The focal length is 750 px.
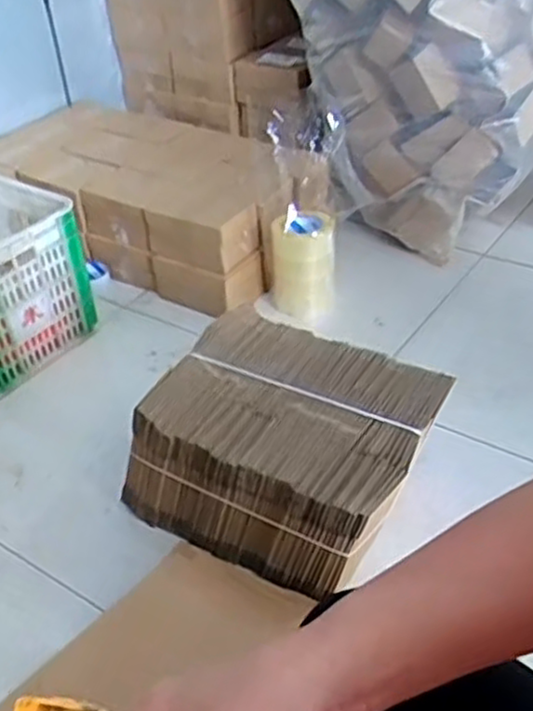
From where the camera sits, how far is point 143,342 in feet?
5.154

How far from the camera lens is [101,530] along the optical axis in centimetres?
115.2

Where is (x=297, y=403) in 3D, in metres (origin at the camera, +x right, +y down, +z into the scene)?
(0.042, 0.066, 1.026)

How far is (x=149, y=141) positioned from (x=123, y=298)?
39.2 cm

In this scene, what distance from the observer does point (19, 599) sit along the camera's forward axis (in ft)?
3.550

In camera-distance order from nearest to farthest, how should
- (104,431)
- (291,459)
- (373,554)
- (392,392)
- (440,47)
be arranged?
(291,459) → (392,392) → (373,554) → (104,431) → (440,47)

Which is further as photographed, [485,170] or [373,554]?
[485,170]

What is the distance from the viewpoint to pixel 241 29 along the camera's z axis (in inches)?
78.79

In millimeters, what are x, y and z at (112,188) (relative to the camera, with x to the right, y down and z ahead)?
(-366, -395, 1792)

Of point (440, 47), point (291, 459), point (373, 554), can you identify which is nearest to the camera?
point (291, 459)

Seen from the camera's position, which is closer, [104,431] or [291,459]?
[291,459]

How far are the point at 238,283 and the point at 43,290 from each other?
1.286 ft

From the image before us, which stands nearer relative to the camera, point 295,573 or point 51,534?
point 295,573

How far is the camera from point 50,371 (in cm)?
150.6

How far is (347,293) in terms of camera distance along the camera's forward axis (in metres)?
1.555

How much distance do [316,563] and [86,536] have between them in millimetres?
382

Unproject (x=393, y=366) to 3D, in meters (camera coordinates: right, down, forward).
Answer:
(0.184, 0.016, 1.074)

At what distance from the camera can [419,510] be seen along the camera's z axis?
1209 millimetres

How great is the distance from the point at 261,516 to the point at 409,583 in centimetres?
64.7

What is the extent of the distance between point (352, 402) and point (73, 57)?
143.9cm

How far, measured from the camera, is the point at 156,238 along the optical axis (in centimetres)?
159.1

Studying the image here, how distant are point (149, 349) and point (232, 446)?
0.625m

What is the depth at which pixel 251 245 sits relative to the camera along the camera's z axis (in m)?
1.600
